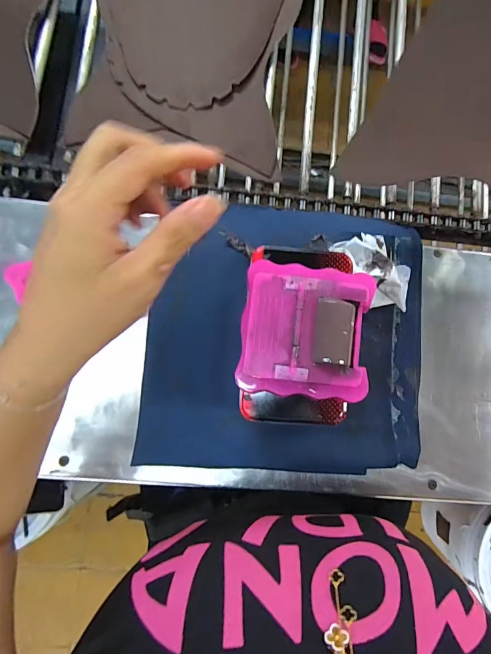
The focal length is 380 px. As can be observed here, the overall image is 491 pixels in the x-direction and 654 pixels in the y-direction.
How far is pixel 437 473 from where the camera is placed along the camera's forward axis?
404 millimetres

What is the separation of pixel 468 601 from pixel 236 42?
62.4 centimetres

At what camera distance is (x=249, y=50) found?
0.50 meters

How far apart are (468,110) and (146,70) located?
1.276 feet

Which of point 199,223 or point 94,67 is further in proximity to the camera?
point 94,67

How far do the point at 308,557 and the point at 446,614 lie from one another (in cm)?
8.4

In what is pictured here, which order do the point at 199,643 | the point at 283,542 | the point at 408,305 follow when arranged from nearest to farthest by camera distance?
the point at 199,643, the point at 283,542, the point at 408,305

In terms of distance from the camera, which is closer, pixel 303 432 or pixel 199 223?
pixel 199 223

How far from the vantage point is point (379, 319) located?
427mm

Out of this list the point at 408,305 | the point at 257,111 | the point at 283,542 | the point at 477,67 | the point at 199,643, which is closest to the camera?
the point at 199,643

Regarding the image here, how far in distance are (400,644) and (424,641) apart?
0.01 meters

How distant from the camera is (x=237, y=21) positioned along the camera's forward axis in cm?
50.6

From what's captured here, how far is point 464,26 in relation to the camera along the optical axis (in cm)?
32.0

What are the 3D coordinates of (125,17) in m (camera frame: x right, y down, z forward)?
(-0.142, -0.389, 0.517)

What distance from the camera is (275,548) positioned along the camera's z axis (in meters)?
0.24

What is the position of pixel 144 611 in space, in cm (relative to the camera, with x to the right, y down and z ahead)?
(-5.1, 15.5, 21.9)

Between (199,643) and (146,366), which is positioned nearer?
(199,643)

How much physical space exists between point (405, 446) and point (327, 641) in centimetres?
24.7

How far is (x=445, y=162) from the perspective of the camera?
0.38 metres

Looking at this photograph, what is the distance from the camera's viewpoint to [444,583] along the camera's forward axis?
8.65 inches

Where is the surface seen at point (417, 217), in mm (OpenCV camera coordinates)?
(226, -141, 463)

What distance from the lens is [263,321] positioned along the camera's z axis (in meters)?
0.31

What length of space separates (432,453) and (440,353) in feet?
0.38
